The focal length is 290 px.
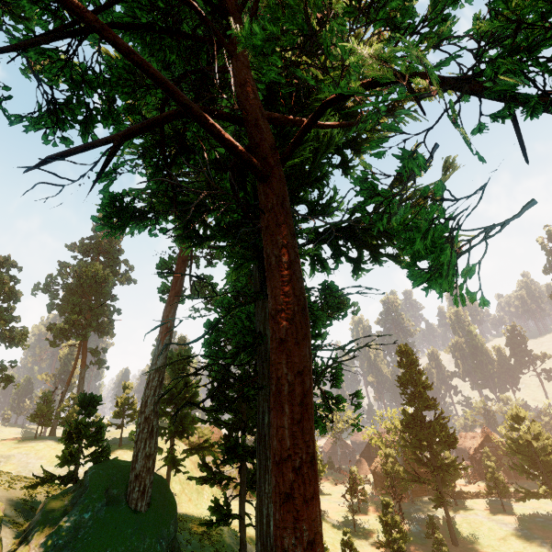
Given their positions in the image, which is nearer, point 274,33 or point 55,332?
point 274,33

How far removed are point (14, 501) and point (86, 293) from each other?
38.8 meters

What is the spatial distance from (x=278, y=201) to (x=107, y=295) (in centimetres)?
6045

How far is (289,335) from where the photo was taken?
311 cm

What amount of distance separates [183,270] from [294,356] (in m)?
27.7

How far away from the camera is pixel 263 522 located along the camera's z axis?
1044cm

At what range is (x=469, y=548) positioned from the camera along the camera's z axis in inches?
1424

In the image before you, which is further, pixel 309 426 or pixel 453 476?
pixel 453 476

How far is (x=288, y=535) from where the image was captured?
2582 millimetres

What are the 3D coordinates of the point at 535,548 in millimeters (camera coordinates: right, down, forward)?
(30156, 31670, 34716)

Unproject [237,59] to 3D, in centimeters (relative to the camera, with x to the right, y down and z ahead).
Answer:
(-65, -365, 494)

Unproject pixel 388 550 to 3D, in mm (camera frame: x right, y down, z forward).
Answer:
(13502, 33139, 35767)

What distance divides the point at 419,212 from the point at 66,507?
2660 centimetres

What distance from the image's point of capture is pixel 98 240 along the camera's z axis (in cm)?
5682

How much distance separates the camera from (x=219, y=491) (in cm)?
4250

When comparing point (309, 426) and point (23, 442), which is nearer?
point (309, 426)

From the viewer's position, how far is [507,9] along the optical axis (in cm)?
156

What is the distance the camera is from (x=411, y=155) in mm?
2236

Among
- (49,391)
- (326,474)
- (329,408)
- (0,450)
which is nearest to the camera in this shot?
(329,408)

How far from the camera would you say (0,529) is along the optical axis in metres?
13.5

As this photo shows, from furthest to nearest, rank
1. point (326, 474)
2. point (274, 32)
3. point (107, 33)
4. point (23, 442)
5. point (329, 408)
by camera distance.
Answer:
1. point (326, 474)
2. point (23, 442)
3. point (329, 408)
4. point (274, 32)
5. point (107, 33)

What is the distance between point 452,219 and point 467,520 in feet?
191

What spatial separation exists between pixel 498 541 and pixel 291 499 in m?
53.6
